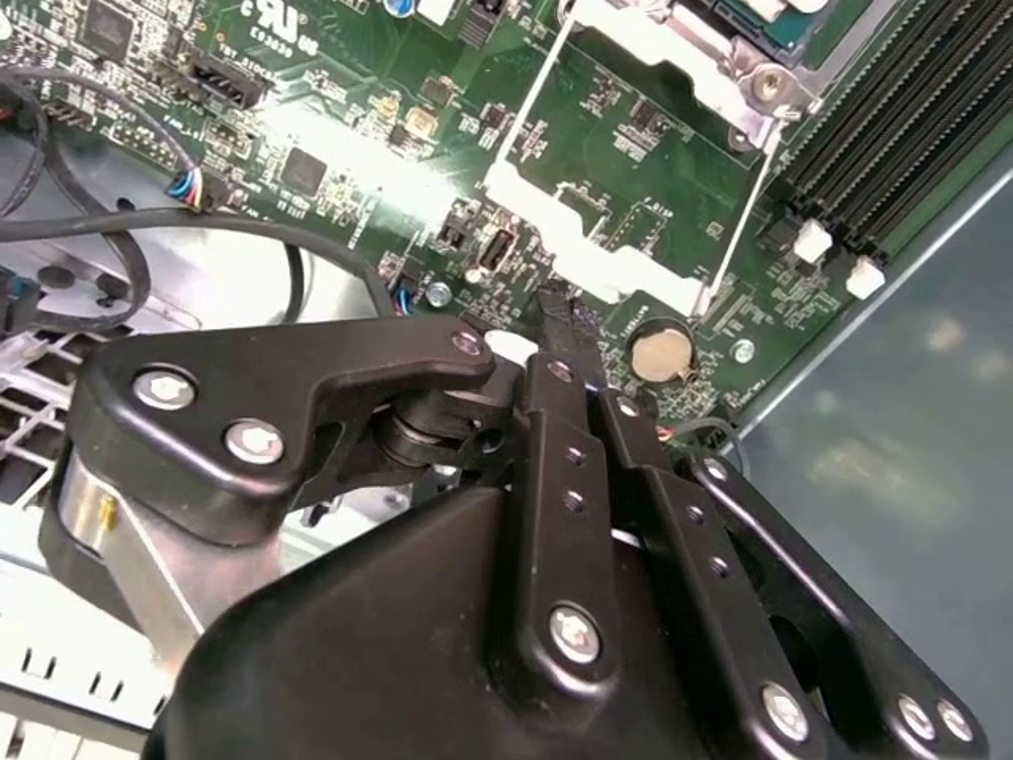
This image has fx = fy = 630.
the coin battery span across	2.0 centimeters
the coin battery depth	20.2 centimeters
